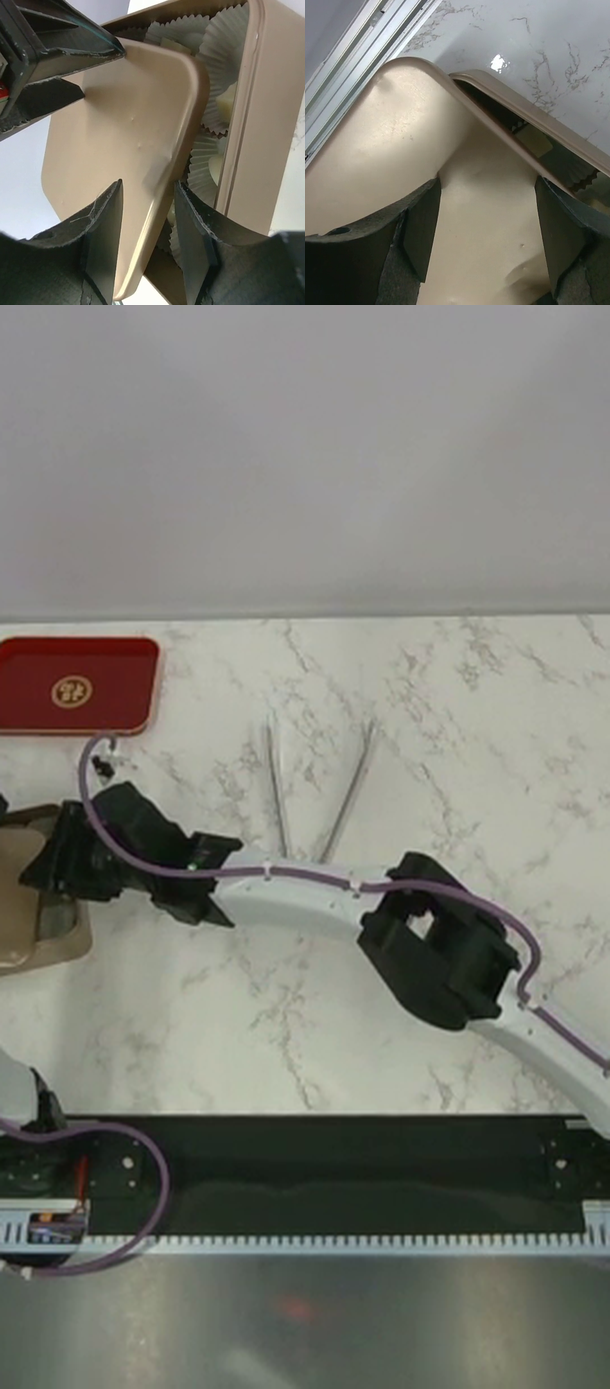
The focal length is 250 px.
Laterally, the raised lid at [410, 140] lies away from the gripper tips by 4.5 cm to the left.
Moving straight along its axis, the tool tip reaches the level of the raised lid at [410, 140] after 1.8 cm.
